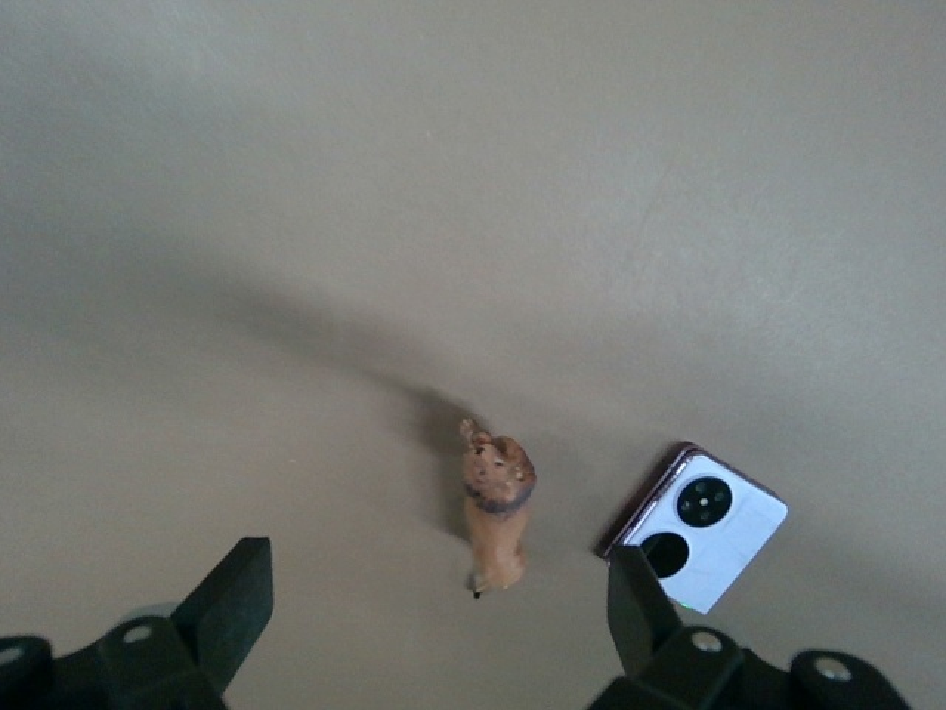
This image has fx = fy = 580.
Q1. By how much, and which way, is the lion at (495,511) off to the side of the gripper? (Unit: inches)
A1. right 0.7

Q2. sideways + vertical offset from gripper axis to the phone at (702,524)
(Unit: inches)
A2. right 5.4 and down 1.7

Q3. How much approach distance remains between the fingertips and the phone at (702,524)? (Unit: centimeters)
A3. 15.3

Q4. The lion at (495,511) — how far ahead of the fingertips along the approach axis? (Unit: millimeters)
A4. 91

